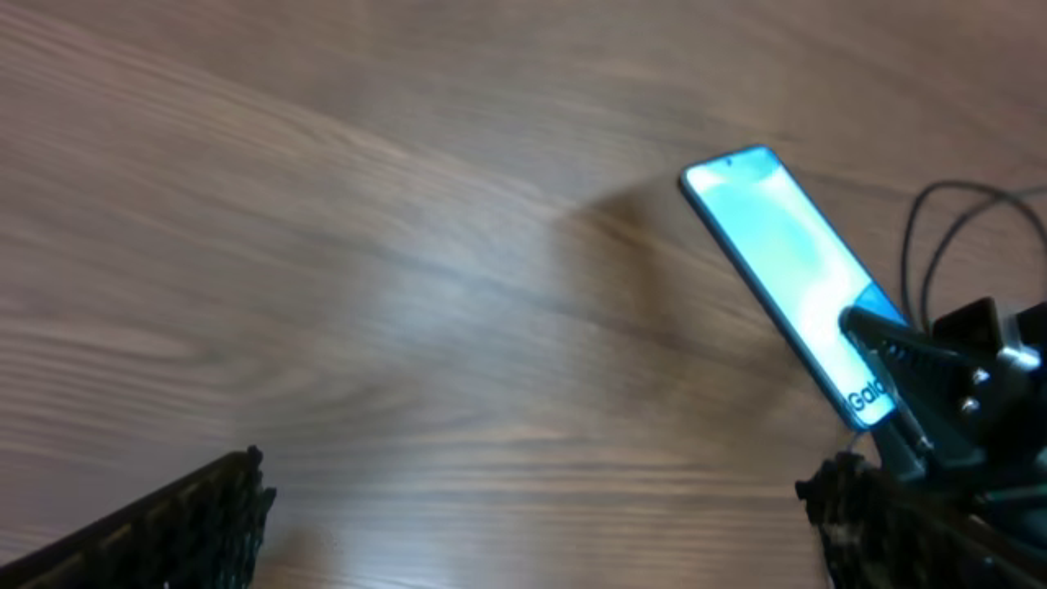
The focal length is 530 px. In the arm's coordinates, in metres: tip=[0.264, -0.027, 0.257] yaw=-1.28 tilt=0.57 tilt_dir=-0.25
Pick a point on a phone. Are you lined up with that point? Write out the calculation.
Phone: at (805, 275)
Going straight down, the gripper lands at: (394, 353)
Gap right in the image ~ 0.198 m
Gap up in the image ~ 0.049 m
Image right, in the arm's axes = (cos(yaw), sin(yaw)) = (cos(-1.28), sin(-1.28)) = (0.287, -0.958)
Image up, in the arm's axes = (-sin(yaw), cos(yaw)) = (0.958, 0.287)
Move = gap right * image right + gap up * image up = 0.198 * (0.287, -0.958) + 0.049 * (0.958, 0.287) = (0.104, -0.176) m
Goal = tip + move = (0.264, -0.027) + (0.104, -0.176) = (0.368, -0.203) m
Distance to move = sqrt(0.104**2 + (-0.176)**2) = 0.204 m
Lined up (within 0.02 m)? 0.204 >= 0.02, so no
